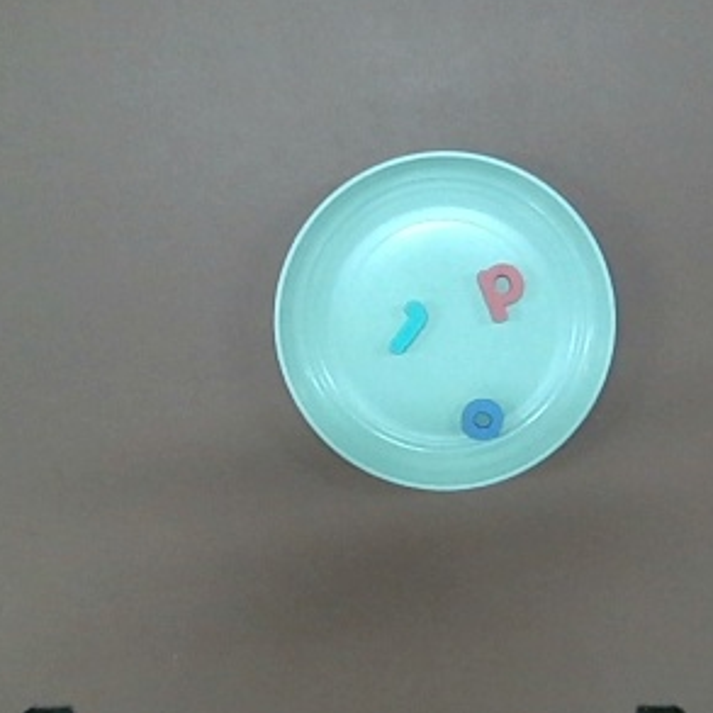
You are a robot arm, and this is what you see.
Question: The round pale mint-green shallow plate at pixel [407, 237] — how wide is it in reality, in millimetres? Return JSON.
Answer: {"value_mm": 196}

